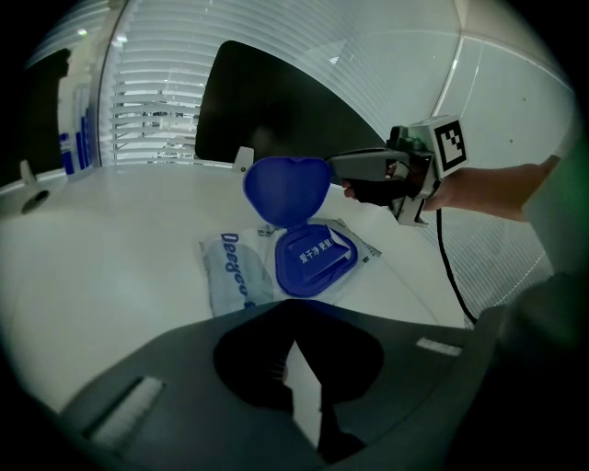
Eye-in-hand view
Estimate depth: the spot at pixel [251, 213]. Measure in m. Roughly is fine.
0.20
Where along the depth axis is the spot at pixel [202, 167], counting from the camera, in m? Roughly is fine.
0.24
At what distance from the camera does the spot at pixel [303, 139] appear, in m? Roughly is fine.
0.30
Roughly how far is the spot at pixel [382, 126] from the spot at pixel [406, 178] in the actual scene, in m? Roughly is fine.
0.49
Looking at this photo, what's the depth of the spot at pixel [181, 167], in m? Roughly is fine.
0.22
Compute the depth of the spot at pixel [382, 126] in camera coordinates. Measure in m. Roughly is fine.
0.41
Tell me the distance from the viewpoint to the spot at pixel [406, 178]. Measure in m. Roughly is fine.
0.14
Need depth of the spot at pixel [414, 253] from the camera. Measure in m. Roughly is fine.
0.41
